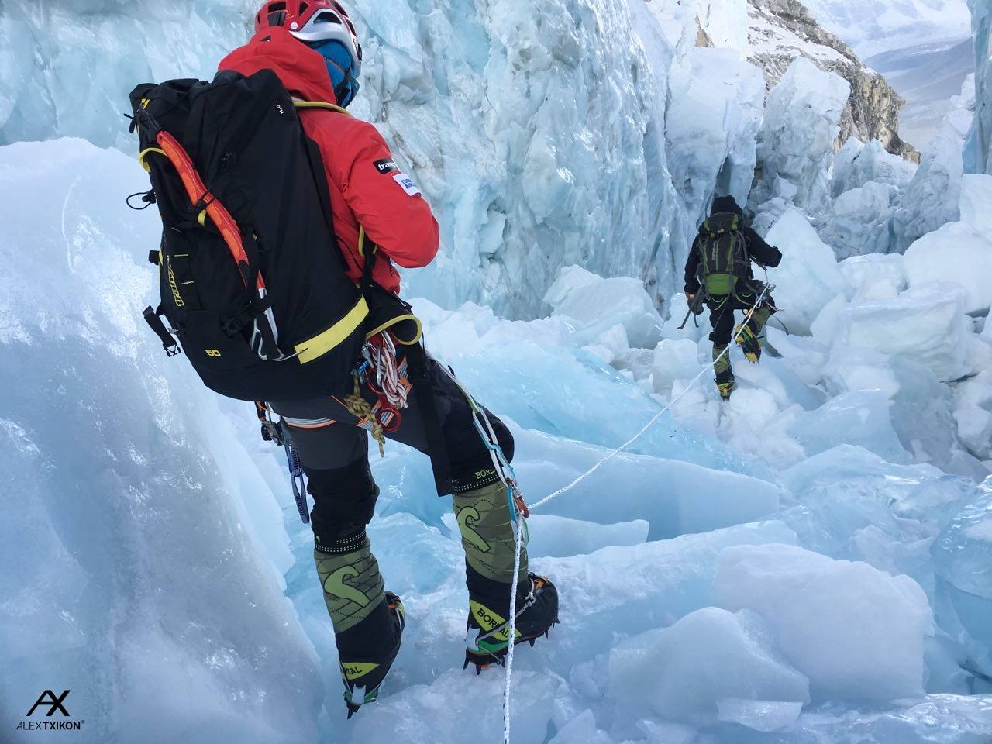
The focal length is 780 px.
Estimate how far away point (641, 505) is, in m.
3.06
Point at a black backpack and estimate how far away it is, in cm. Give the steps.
Position in the image: (247, 240)
Opposite edges: (199, 82), (294, 397)
Apparent size = √((294 − 199)² + (397 − 82)²) = 329 px
True size ≈ 61.4 cm
Distance = focal length × true size / apparent size = 780 × 61.4 / 329 = 145.6 cm
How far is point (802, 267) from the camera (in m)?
5.89
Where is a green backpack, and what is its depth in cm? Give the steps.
Position in the image: (722, 254)
Opposite edges: (721, 296), (722, 212)
Apparent size = √((722 − 721)² + (296 − 212)²) = 84 px
True size ≈ 50.0 cm
Distance = focal length × true size / apparent size = 780 × 50.0 / 84 = 464.3 cm
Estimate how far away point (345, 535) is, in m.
1.81
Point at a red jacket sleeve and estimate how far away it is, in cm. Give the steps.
Position in the image: (387, 201)
Opposite edges: (354, 122), (424, 265)
Apparent size = √((424 − 354)² + (265 − 122)²) = 159 px
True size ≈ 30.1 cm
Distance = focal length × true size / apparent size = 780 × 30.1 / 159 = 147.7 cm
